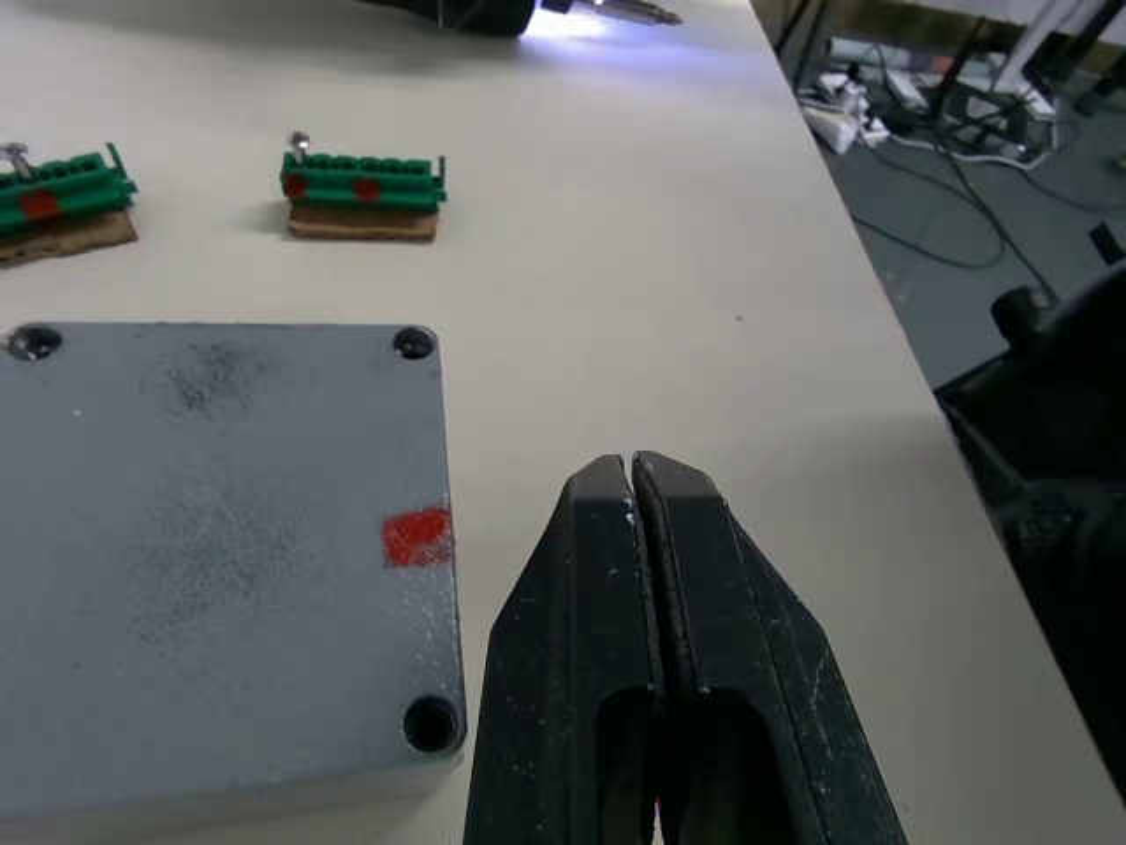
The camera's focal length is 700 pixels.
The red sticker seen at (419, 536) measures 1.1 cm across.
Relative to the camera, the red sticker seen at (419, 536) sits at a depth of 10.9 cm.
